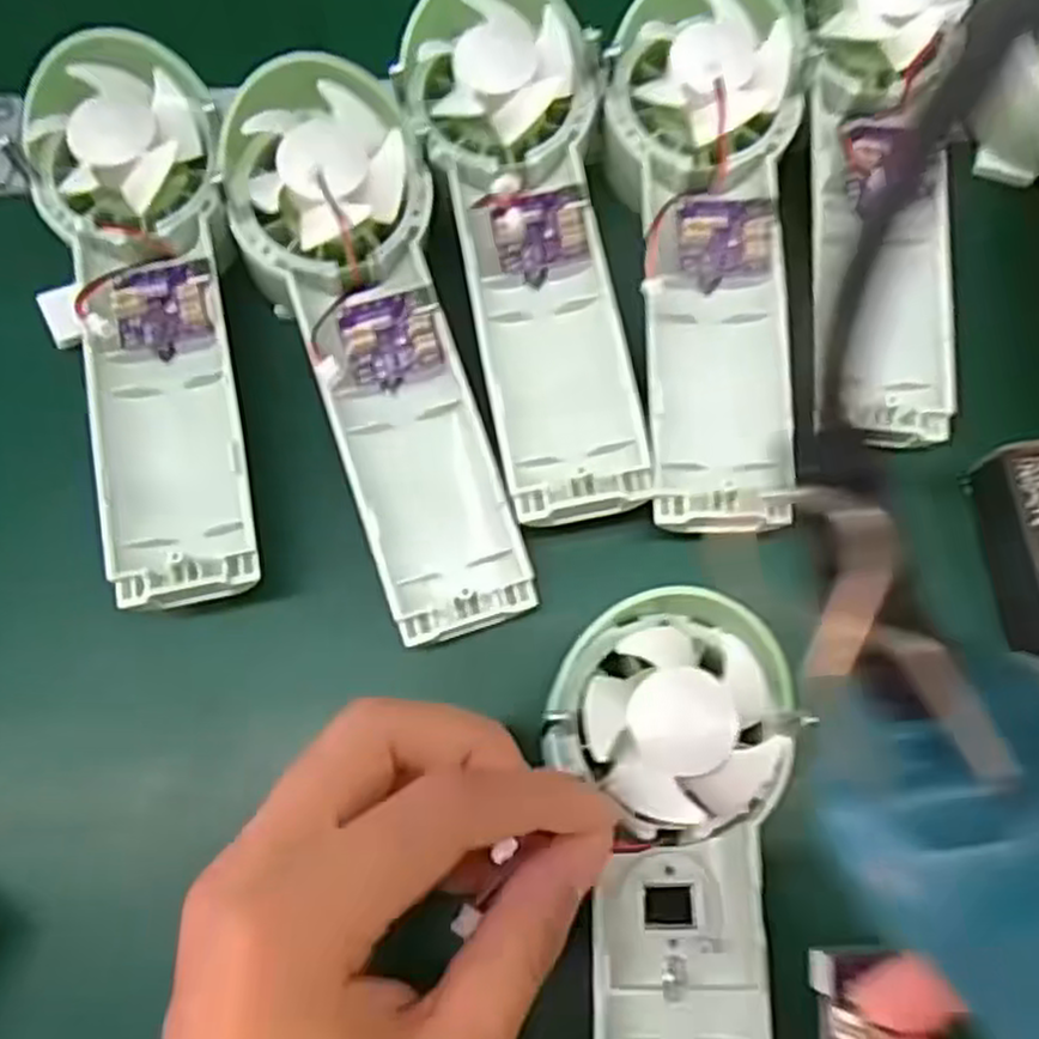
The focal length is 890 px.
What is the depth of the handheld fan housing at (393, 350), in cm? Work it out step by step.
Edges: (275, 56), (493, 625)
Physical span ≈ 18.7 cm
Span in the image = √((493 − 275)² + (625 − 56)²) = 609 px
Distance from the camera = focal length × physical span ÷ span in the image = 890 × 18.7 ÷ 609 = 27.3 cm
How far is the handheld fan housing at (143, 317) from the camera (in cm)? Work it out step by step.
Edges: (110, 29), (165, 610)
Physical span ≈ 17.7 cm
Span in the image = √((165 − 110)² + (610 − 29)²) = 584 px
Distance from the camera = focal length × physical span ÷ span in the image = 890 × 17.7 ÷ 584 = 27.0 cm
